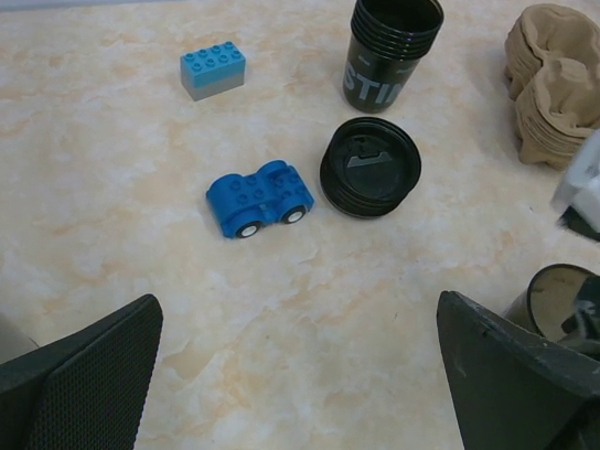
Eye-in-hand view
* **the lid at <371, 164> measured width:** 90 millimeters
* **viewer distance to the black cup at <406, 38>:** 456 millimeters
